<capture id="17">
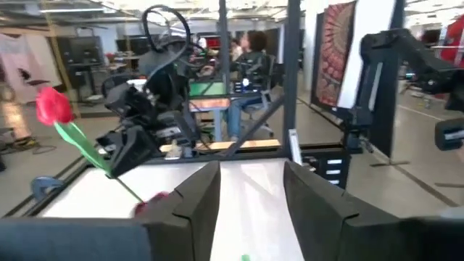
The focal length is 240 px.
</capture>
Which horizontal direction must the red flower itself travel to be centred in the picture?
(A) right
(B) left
(A)
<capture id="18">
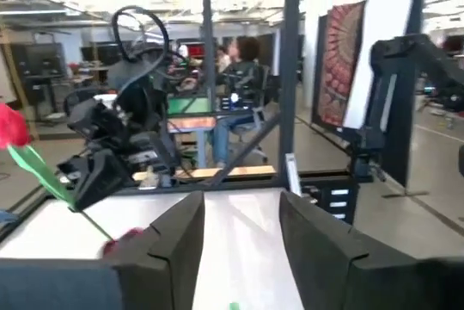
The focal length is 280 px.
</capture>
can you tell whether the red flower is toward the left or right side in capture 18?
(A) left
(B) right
(A)
